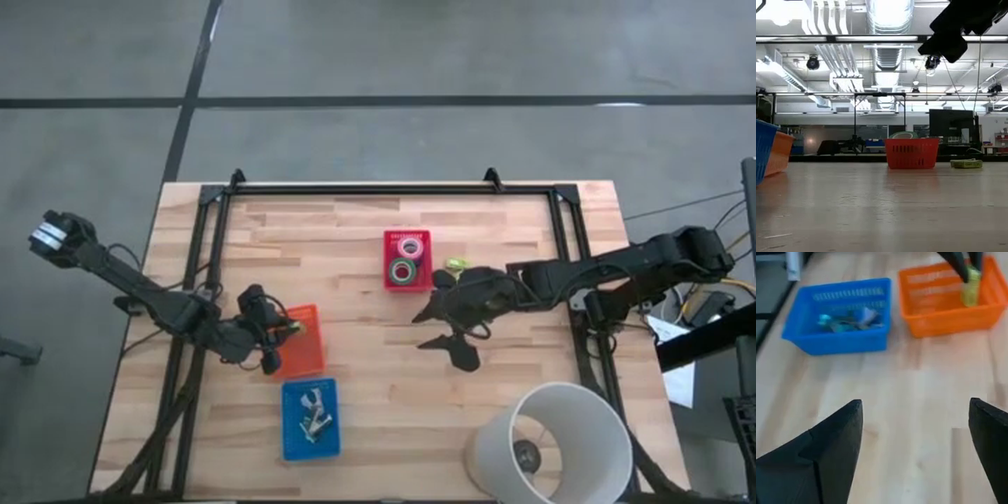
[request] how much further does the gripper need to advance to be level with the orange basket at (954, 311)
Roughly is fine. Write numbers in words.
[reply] Two hundred twenty-seven millimetres
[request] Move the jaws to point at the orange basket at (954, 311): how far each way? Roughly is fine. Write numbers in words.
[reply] Sixty-four millimetres to the right; nineteen millimetres up
